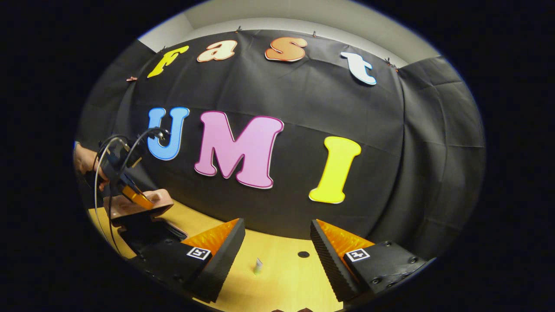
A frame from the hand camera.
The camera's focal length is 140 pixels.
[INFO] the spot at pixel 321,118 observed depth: 0.488 meters
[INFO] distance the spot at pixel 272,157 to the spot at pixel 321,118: 0.255 meters
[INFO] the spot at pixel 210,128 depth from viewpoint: 0.513 meters
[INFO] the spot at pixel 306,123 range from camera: 0.494 meters
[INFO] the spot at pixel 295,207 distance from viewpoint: 0.551 meters
